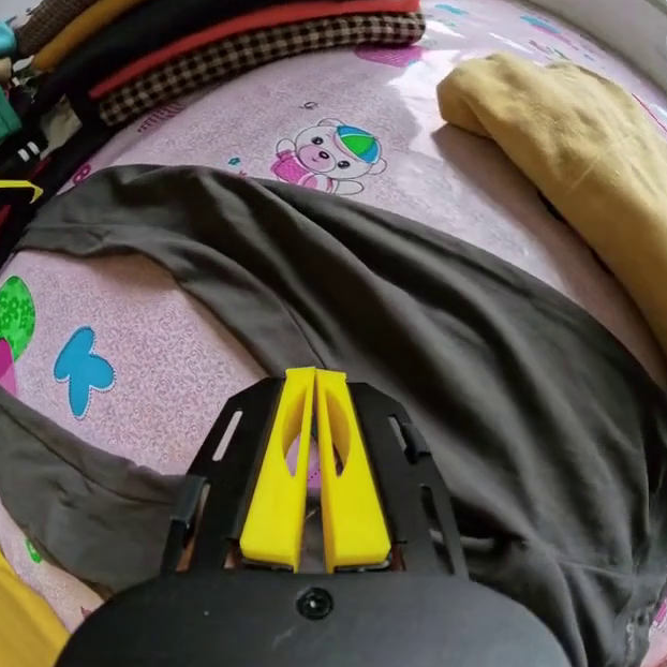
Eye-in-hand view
- Answer this for the image: the spot at (578, 372) closer to the camera than the spot at (524, 533)?
- no
- How far would I have to move to get from the spot at (426, 231) to the spot at (260, 165) in a straight line?
- Approximately 8.7 inches.
- Order the spot at (260, 165) and the spot at (89, 530) by distance to the camera: which is closest?
- Should be the spot at (89, 530).
- What is the distance between the camera and the spot at (77, 543)?
- The camera is 7.6 inches from the spot at (77, 543).
- Judge whether the spot at (426, 231) lies more than 4.8 inches away from the camera.
- yes
- Between the spot at (524, 533) and the spot at (77, 543), how far is it?
- Just about 16.9 inches.
- Measure the straight-line distance from the spot at (204, 330) to the spot at (578, 372).
- That's roughly 15.3 inches.
- Give me the range from the camera to the spot at (204, 330).
- It's 11.2 inches away.
